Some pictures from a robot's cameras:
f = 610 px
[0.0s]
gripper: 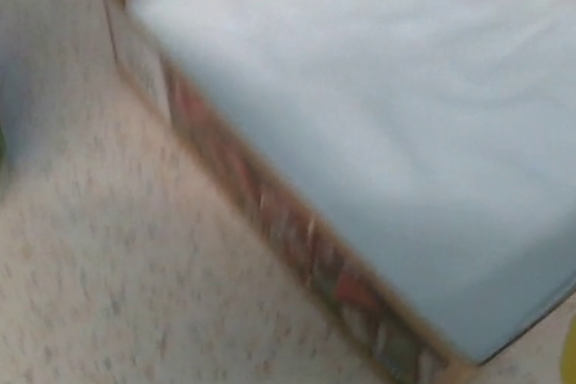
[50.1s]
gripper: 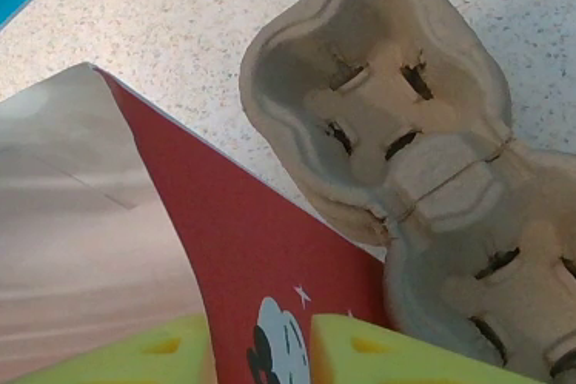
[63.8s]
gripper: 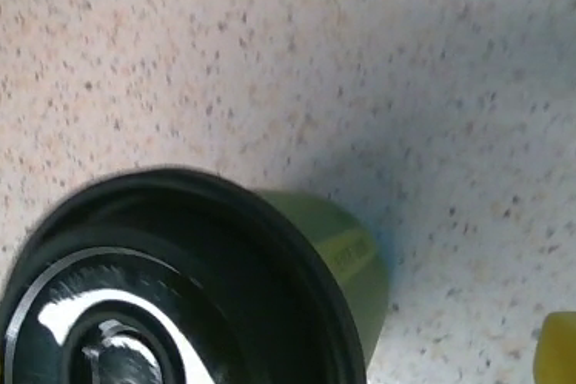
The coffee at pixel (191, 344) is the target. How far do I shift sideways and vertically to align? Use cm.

left 1.3 centimeters / down 1.6 centimeters

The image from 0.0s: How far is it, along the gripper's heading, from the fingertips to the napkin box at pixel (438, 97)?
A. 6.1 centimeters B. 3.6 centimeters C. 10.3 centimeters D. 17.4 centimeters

D

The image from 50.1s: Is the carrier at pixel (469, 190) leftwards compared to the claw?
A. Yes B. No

B

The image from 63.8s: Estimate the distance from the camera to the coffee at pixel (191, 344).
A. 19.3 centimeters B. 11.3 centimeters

B

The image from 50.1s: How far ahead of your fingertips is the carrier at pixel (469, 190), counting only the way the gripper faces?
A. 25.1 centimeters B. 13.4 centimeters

B

